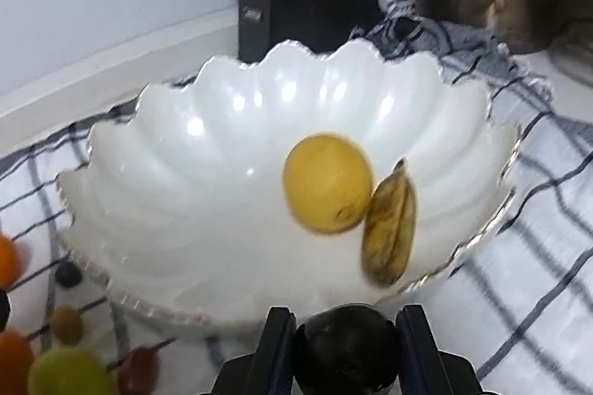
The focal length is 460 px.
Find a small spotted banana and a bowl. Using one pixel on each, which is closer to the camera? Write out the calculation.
Small spotted banana: at (389, 234), depth ≈ 24.1 cm
Bowl: at (190, 163), depth ≈ 34.5 cm
Comparison: 24.1 < 34.5
Closer: small spotted banana
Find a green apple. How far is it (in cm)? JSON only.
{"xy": [72, 390], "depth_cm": 17.2}
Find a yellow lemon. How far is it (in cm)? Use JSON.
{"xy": [326, 183], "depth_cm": 25.6}
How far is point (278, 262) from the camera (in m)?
0.273
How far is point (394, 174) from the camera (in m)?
0.292
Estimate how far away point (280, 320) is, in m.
0.108
